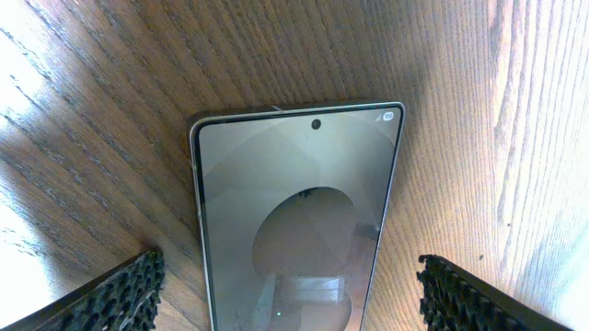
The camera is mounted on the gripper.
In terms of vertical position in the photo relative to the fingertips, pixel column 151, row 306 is further down.
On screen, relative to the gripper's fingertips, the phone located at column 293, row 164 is higher.
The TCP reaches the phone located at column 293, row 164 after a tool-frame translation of 0.0 centimeters left, 2.7 centimeters up and 2.3 centimeters forward.
